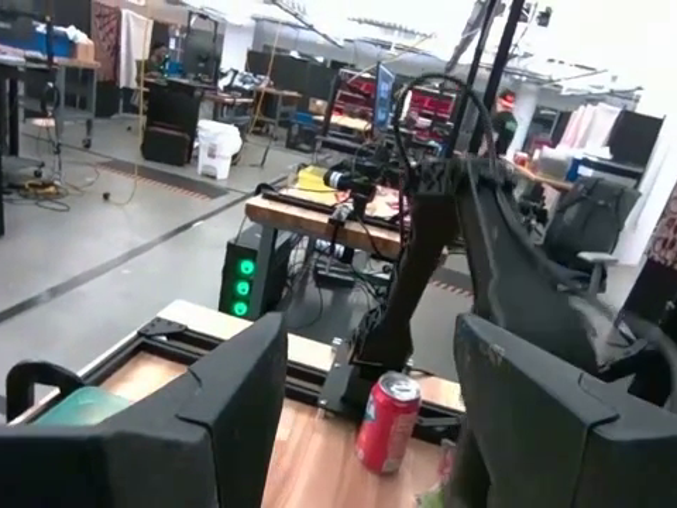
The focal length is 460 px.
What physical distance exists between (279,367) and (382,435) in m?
0.539

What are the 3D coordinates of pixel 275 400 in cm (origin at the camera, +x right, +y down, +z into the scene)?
(-1.3, 2.9, 9.1)

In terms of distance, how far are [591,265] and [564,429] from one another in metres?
3.265

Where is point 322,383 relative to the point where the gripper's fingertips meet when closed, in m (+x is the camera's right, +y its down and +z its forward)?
(-0.036, 0.192, 0.638)

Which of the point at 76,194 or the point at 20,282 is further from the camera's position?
the point at 76,194

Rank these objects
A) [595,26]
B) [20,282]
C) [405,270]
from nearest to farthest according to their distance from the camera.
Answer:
[405,270]
[20,282]
[595,26]

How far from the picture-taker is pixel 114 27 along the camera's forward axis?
5304 millimetres

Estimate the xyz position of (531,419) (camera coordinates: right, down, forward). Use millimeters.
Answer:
(31, 27, 73)

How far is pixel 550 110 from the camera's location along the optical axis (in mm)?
4705

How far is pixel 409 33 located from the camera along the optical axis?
15.679 ft

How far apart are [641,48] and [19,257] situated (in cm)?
532.1

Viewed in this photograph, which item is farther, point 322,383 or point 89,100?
point 89,100

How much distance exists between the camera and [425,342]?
9.249 ft

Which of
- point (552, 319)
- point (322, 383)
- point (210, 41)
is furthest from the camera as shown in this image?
point (210, 41)

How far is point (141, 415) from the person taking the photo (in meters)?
0.060

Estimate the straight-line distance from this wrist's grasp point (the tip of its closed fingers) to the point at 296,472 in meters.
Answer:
0.538

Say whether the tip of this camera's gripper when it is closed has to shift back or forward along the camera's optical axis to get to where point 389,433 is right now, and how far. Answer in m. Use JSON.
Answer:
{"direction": "forward", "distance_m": 0.471}

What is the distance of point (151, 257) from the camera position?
3.150 m

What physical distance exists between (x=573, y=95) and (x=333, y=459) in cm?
505.7

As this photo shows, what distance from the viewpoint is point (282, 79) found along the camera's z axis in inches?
216.88

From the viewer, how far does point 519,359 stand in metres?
0.080

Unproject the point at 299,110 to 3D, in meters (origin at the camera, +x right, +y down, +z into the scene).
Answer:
(-0.473, -1.739, 5.557)

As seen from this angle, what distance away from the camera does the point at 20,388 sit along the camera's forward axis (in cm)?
58.9

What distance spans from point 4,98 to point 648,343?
456.4cm

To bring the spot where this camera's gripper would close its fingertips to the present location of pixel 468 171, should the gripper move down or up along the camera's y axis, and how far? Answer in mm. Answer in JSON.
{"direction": "up", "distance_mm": 93}

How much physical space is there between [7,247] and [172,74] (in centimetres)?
337.0

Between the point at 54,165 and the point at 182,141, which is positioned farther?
the point at 182,141
